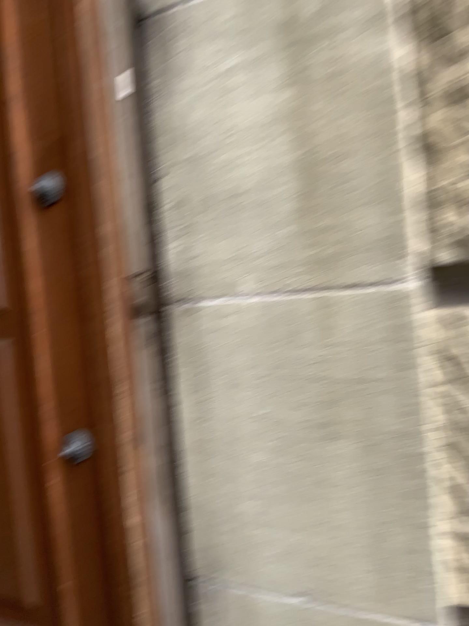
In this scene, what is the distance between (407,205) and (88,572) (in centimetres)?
94

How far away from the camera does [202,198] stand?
902mm

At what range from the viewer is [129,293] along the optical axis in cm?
101

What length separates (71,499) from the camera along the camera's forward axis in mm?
1072

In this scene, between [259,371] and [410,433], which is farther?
[259,371]

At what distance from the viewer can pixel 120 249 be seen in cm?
100

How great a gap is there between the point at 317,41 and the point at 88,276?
57 cm

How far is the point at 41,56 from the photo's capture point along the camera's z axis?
1.04 m

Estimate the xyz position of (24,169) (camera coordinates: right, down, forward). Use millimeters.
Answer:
(-424, -286, 1050)

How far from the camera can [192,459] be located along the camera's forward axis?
3.12 ft

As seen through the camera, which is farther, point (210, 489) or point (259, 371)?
point (210, 489)

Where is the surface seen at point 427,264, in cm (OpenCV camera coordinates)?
(28, -7, 75)

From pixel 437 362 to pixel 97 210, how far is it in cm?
64

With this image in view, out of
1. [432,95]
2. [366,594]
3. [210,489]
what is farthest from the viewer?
[210,489]

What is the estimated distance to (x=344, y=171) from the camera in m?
0.79

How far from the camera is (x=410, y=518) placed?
2.55ft

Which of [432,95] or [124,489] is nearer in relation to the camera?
[432,95]

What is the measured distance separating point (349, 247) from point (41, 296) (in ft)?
2.07

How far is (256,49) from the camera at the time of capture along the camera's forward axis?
839 millimetres

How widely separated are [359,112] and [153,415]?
0.66 m

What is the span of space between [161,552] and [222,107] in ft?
2.77

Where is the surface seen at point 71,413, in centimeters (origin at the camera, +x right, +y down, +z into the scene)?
(-34, 21, 107)

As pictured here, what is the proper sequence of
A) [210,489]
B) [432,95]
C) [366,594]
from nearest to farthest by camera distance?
[432,95] → [366,594] → [210,489]
